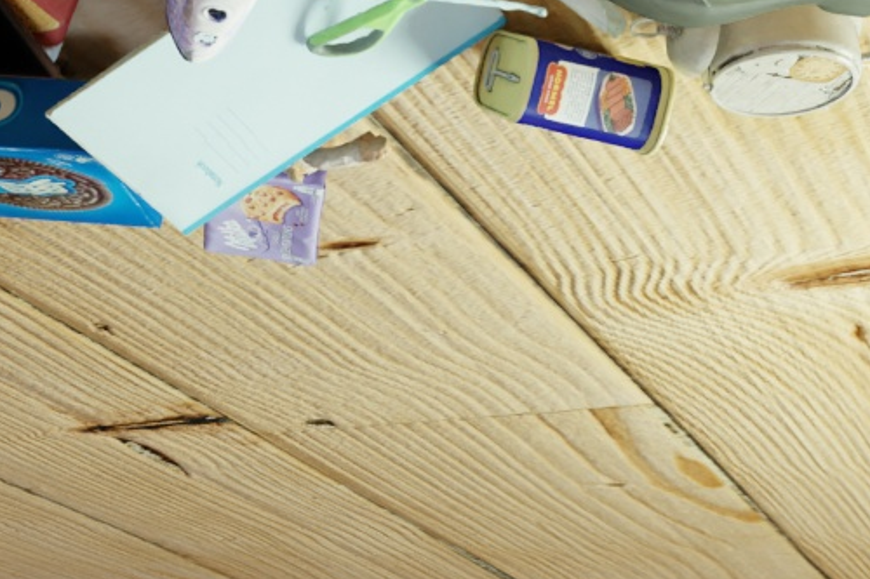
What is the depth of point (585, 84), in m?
0.984
